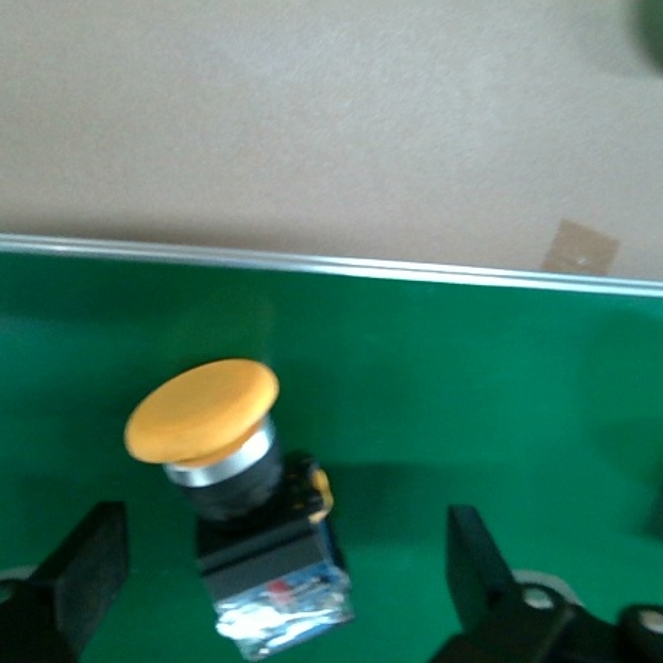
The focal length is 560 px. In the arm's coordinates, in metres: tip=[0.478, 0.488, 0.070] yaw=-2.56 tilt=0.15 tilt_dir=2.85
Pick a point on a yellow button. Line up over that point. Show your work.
Yellow button: at (242, 513)
Going straight down, the gripper lands at: (292, 521)
Error right in the picture: about -0.015 m
Error up in the picture: about 0.005 m
Picture right, in the arm's axes = (cos(yaw), sin(yaw)) = (cos(-2.56), sin(-2.56)) = (-0.836, -0.549)
Picture up, in the arm's axes = (-sin(yaw), cos(yaw)) = (0.549, -0.836)
Move = error right * picture right + error up * picture up = -0.015 * (-0.836, -0.549) + 0.005 * (0.549, -0.836) = (0.015, 0.004) m
Goal = tip + move = (0.478, 0.488) + (0.015, 0.004) = (0.493, 0.492) m
Length of the move = sqrt(0.015^2 + 0.004^2) = 0.016 m
Lined up already (within 0.02 m)? 0.016 < 0.02, so yes
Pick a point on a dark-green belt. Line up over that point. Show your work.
Dark-green belt: at (6, 388)
Going straight down, the gripper lands at: (292, 521)
Error right in the picture: about -0.078 m
Error up in the picture: about 0.042 m
Picture right, in the arm's axes = (cos(yaw), sin(yaw)) = (cos(-2.56), sin(-2.56)) = (-0.836, -0.549)
Picture up, in the arm's axes = (-sin(yaw), cos(yaw)) = (0.549, -0.836)
Move = error right * picture right + error up * picture up = -0.078 * (-0.836, -0.549) + 0.042 * (0.549, -0.836) = (0.088, 0.008) m
Goal = tip + move = (0.478, 0.488) + (0.088, 0.008) = (0.566, 0.496) m
Length of the move = sqrt(0.088^2 + 0.008^2) = 0.088 m
Lined up already (within 0.02 m)? 0.088 >= 0.02, so no
